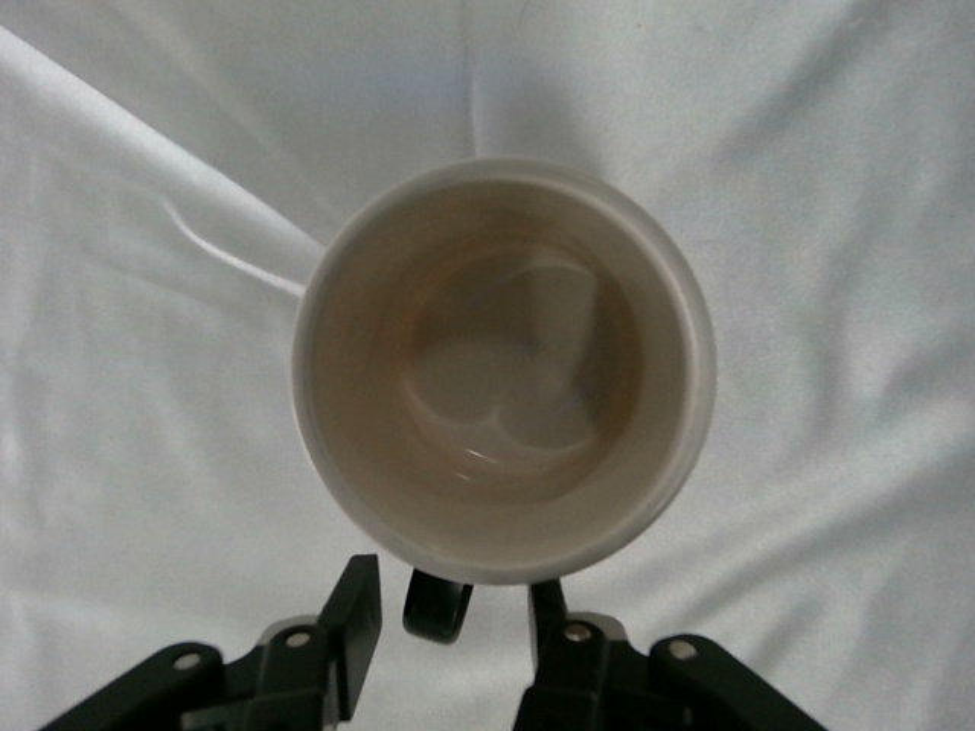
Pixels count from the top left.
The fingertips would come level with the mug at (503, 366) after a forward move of 51 millimetres.
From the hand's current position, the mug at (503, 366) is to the right.
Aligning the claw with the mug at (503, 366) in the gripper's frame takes 16 millimetres right and 55 millimetres up.
